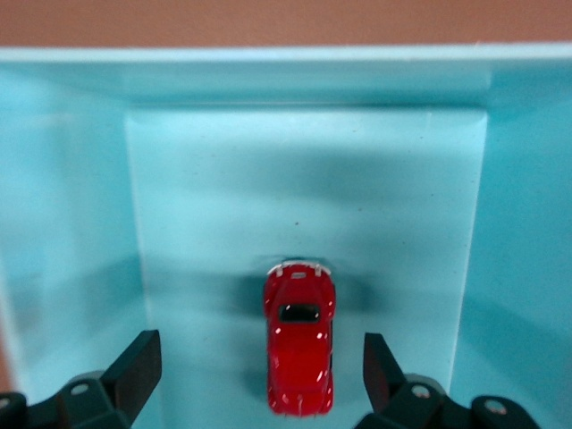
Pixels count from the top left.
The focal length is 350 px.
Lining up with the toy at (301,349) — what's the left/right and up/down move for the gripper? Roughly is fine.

right 19 millimetres; down 22 millimetres

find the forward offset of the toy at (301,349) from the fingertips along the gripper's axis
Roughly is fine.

35 millimetres

